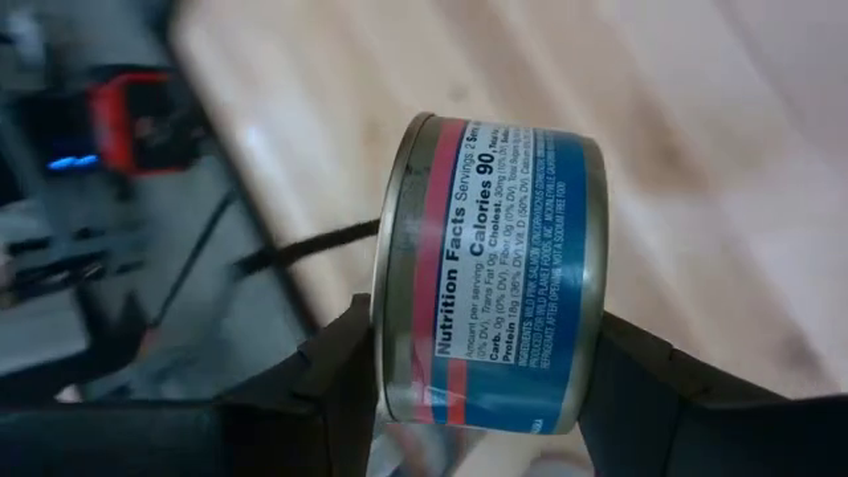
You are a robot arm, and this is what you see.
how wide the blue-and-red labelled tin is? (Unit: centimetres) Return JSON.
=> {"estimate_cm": 4.3}
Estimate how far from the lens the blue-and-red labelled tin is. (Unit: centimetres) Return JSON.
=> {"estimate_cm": 8.0}
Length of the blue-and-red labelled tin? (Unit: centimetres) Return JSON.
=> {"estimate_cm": 6.6}
